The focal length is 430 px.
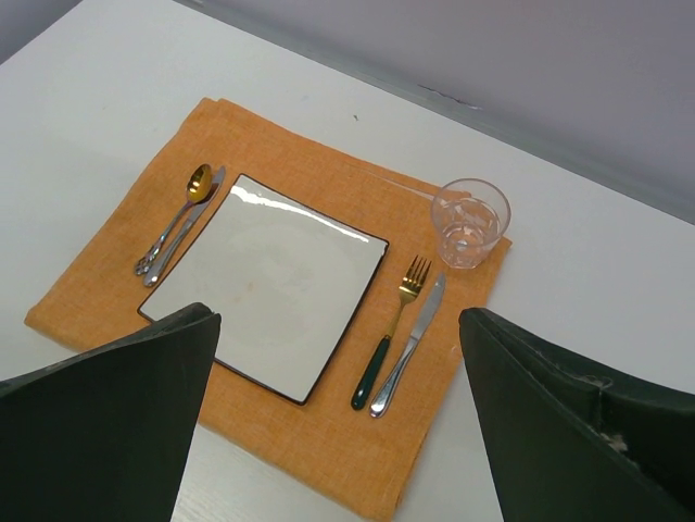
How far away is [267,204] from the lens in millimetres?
544

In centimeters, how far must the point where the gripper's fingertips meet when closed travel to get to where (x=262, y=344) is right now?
34.2

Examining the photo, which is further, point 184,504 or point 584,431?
point 184,504

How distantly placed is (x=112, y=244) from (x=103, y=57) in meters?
0.348

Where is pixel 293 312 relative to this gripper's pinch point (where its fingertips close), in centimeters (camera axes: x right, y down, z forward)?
(-5.6, 4.4, 33.9)

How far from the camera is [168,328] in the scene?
0.112 meters

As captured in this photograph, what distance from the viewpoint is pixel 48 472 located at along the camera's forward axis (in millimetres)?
66

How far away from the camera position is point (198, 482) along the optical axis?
42.3 cm

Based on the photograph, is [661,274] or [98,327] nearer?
[98,327]

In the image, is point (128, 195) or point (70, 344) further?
point (128, 195)

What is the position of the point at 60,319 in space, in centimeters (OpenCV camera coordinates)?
(-31.9, 6.9, 47.3)

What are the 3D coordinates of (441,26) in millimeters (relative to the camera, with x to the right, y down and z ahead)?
(130, -309, 567)

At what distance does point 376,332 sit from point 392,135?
0.293 meters

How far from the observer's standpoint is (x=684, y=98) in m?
0.494

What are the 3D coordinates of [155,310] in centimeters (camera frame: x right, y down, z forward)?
(-21.2, 5.9, 47.7)

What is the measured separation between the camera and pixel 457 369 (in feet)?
1.554

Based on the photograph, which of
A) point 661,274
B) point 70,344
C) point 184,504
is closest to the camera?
point 184,504

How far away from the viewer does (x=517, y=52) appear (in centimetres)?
54.6

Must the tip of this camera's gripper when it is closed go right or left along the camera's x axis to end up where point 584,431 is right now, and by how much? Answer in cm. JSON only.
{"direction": "right", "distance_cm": 4.4}

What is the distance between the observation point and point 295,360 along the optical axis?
0.461 metres

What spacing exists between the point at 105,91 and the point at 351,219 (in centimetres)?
42.9

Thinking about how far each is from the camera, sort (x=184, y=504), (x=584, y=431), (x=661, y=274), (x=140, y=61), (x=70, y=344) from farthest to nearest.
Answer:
1. (x=140, y=61)
2. (x=661, y=274)
3. (x=70, y=344)
4. (x=184, y=504)
5. (x=584, y=431)

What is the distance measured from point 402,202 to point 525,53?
0.809ft

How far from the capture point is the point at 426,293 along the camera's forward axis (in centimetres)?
51.2

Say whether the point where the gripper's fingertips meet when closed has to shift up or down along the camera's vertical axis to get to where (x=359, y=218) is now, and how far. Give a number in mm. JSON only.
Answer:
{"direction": "up", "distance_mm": 70}

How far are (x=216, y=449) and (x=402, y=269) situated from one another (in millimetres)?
287

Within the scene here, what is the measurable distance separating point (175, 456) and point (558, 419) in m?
0.094
